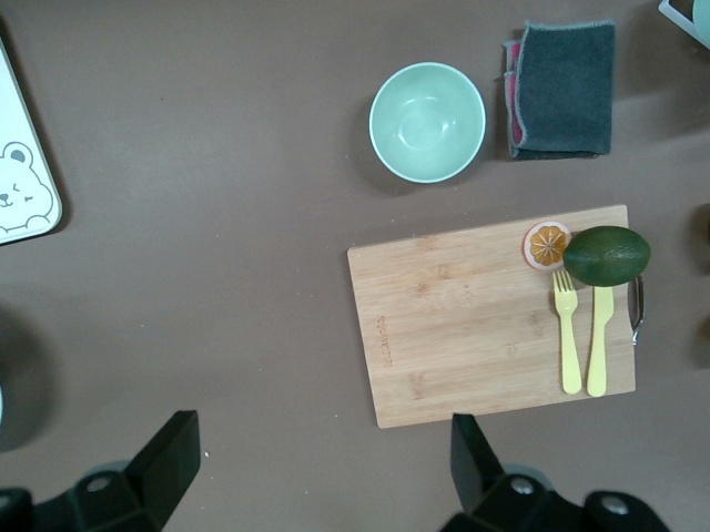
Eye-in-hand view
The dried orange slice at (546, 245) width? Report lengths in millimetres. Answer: Close to 46mm.
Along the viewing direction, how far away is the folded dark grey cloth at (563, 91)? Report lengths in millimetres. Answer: It's 464mm away.
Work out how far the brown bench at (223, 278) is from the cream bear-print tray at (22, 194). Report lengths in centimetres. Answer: Best guess: 26cm.
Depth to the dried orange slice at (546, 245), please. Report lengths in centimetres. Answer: It's 50cm away.
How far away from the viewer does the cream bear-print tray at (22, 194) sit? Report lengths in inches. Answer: Depth: 20in.
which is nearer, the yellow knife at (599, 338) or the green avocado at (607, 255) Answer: The green avocado is closest.
